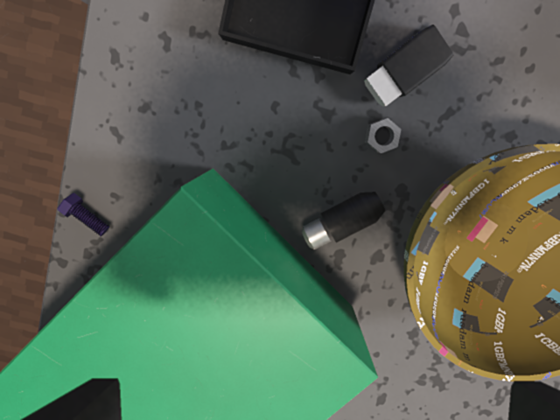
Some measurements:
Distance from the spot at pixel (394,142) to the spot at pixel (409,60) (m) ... 0.04 m
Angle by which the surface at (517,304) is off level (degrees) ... 40 deg
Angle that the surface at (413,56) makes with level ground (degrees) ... 0 deg
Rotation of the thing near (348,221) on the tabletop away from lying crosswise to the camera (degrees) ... 29 deg
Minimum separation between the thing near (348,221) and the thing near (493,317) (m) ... 0.02 m
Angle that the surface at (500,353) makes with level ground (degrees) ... 66 deg
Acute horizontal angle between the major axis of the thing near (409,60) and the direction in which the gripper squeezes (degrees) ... 38 deg
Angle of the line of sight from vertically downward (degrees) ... 12 deg
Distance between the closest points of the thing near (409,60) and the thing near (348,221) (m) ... 0.04 m
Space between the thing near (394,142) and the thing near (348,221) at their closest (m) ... 0.02 m
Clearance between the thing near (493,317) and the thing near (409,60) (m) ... 0.05 m
